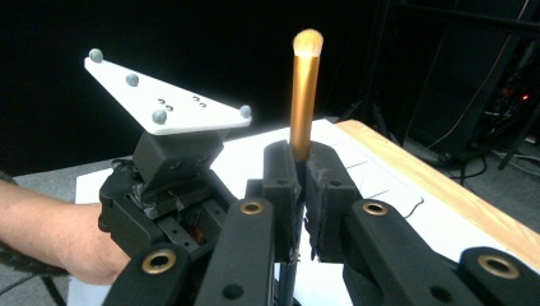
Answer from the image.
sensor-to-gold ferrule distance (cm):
8.0
